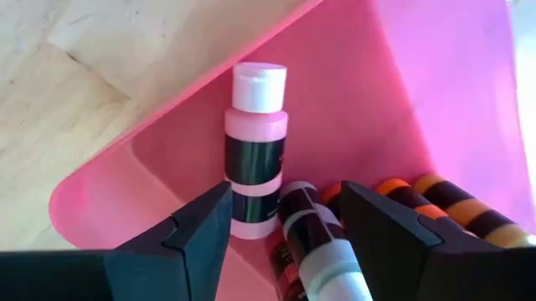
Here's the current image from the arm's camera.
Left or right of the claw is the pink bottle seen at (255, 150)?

Left.

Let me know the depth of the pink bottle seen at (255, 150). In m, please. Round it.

0.14 meters.

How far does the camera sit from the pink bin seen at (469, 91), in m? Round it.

0.20 meters.

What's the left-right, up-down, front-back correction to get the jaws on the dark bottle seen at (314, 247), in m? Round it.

0.01 meters right, then 0.04 meters down, then 0.02 meters forward.

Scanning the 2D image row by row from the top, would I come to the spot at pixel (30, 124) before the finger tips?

Yes.

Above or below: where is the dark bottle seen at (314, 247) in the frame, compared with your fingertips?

Below.

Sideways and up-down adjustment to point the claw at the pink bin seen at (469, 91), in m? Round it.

0.14 meters right, then 0.03 meters up.

